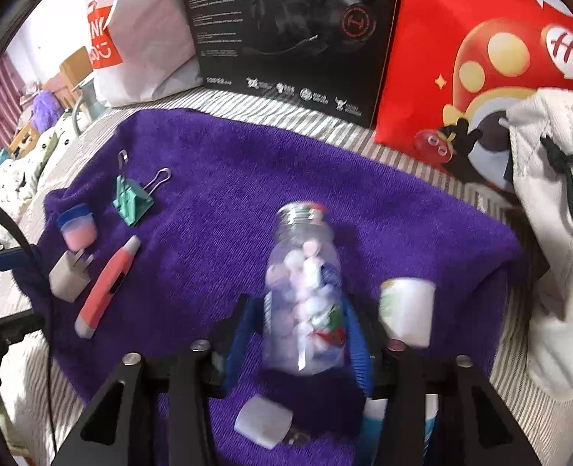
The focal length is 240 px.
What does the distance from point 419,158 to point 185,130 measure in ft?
0.628

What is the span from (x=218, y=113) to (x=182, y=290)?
7.27 inches

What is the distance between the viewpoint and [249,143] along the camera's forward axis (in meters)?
0.151

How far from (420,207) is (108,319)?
0.716ft

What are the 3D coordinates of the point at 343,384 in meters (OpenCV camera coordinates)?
(0.029, 0.078, 0.102)

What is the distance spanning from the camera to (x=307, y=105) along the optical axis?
20.7 centimetres

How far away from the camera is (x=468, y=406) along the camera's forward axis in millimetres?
37

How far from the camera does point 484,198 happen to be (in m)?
0.151

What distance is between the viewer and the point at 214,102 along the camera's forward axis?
0.234m

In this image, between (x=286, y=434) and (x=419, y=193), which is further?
(x=419, y=193)

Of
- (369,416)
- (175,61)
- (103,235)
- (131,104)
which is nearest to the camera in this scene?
(369,416)

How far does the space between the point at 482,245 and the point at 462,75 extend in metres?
0.104

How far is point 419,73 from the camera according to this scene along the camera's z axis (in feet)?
0.367

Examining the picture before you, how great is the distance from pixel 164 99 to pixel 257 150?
0.222 meters

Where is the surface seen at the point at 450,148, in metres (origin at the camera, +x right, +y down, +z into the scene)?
(0.119, -0.063, 0.135)

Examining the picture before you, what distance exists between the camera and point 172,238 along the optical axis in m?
0.149

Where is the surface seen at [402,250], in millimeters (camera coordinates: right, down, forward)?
(69, 10, 129)

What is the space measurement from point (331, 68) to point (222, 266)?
0.174 m

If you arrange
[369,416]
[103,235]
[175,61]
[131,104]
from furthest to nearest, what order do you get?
[131,104] > [175,61] > [103,235] > [369,416]

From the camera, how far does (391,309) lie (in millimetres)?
97

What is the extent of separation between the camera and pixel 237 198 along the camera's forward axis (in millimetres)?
159

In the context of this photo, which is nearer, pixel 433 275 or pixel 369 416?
pixel 369 416

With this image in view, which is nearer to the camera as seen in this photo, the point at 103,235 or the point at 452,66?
the point at 452,66
